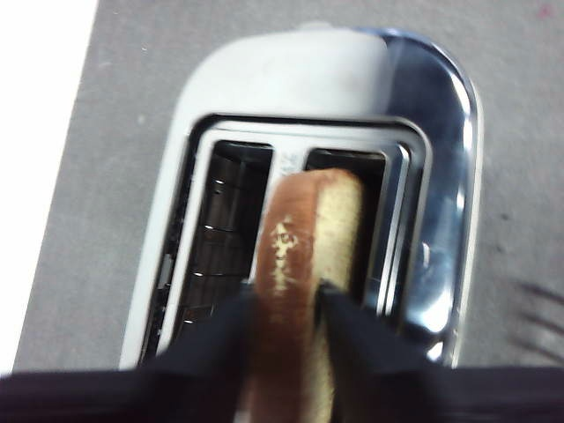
relative position of the toaster wrt fingertips in gripper coords
=> To get to the toaster: 36 mm right, 55 mm up and 58 mm forward.
